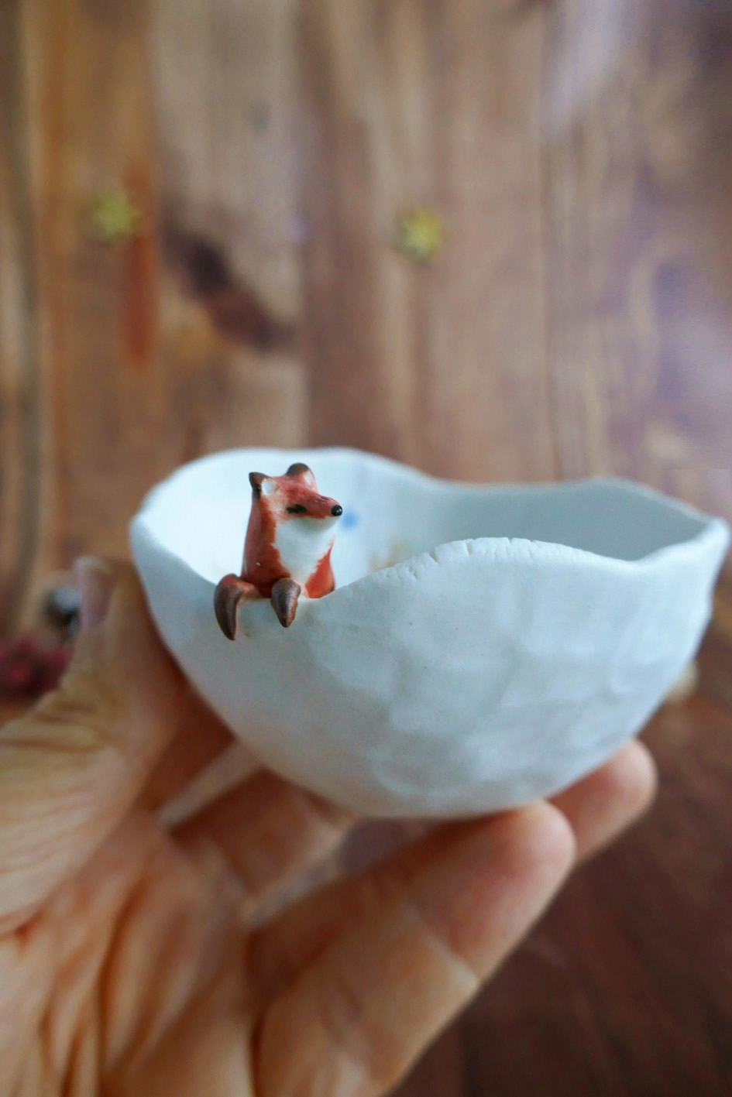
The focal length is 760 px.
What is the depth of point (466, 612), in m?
0.097
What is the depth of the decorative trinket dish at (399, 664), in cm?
12.4
